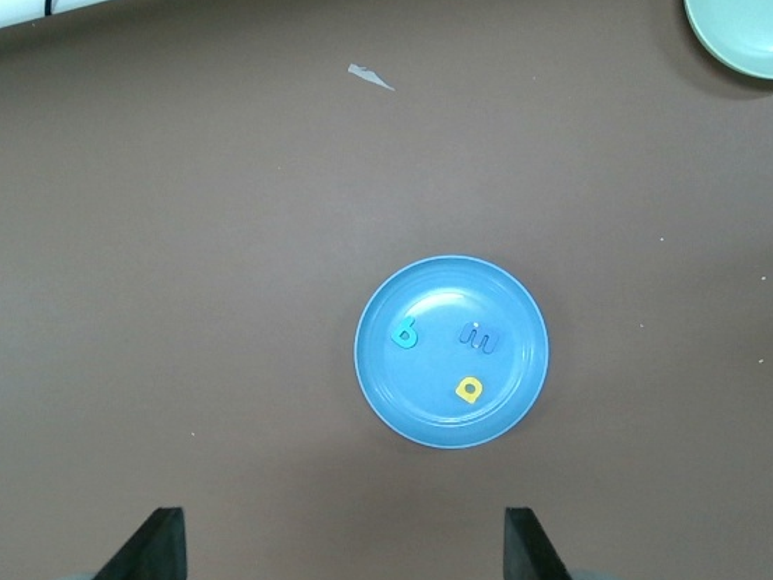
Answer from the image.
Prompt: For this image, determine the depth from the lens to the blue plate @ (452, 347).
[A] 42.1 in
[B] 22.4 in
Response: B

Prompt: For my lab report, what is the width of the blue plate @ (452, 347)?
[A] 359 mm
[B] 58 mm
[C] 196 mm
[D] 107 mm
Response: C

